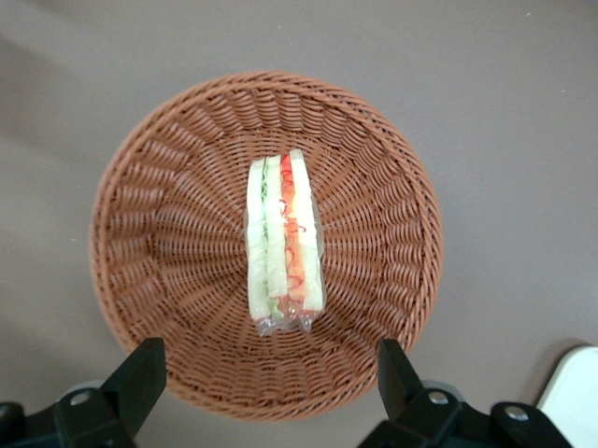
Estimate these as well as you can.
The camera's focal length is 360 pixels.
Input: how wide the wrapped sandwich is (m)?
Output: Around 0.051 m, I'd say.
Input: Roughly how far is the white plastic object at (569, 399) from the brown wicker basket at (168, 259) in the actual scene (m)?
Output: 0.424 m or so.
